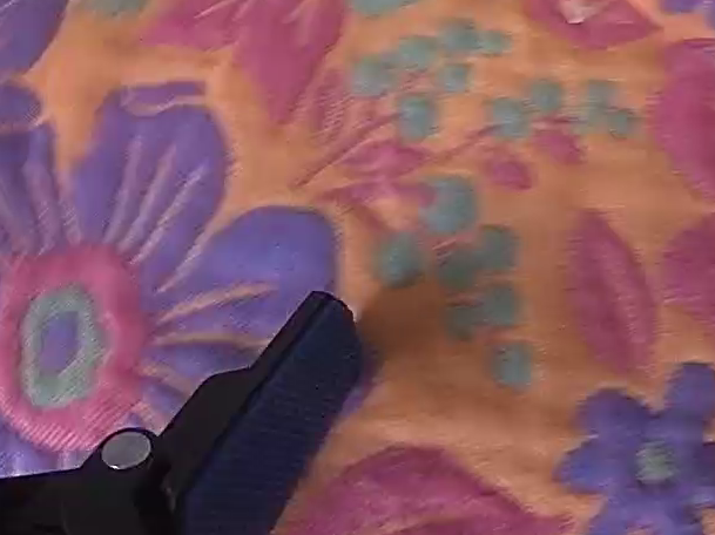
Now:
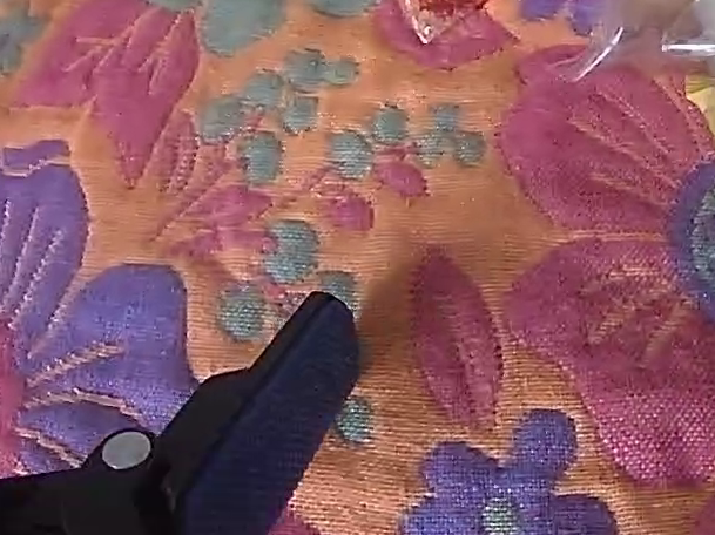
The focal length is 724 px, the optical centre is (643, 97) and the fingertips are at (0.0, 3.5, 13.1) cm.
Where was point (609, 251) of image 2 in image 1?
out of view
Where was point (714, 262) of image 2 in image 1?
out of view
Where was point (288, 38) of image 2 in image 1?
[438, 6]
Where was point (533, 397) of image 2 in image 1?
[686, 350]
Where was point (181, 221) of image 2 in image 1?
[333, 169]
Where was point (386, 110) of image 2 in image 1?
[541, 82]
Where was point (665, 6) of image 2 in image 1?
out of view
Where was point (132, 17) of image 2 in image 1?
out of view
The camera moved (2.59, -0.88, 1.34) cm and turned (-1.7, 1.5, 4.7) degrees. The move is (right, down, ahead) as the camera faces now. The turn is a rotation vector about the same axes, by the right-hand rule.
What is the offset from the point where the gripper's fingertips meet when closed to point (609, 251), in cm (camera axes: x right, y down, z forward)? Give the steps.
Same point in image 1: out of view, so can't triangulate
Estimated depth ≈ 13.0 cm
Right of the camera = (x - centre x) * depth / focal length = (609 - 643) * 13.0 / 724 = -0.6 cm
Down from the camera = (y - centre y) * depth / focal length = (251 - 97) * 13.0 / 724 = 2.8 cm
Offset = (right, down, depth) - fingertips = (-0.6, 2.8, 13.0) - (0.0, 3.5, 13.1) = (-0.6, -0.7, -0.1) cm
Between the fingers? yes
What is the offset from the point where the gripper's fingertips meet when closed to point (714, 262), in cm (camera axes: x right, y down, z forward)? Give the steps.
Same point in image 1: out of view, so can't triangulate
Estimated depth ≈ 13.3 cm
Right of the camera = (x - centre x) * depth / focal length = (714 - 643) * 13.3 / 724 = 1.3 cm
Down from the camera = (y - centre y) * depth / focal length = (262 - 97) * 13.3 / 724 = 3.0 cm
Offset = (right, down, depth) - fingertips = (1.3, 3.0, 13.3) - (0.0, 3.5, 13.1) = (1.3, -0.5, 0.2) cm
Between the fingers? yes
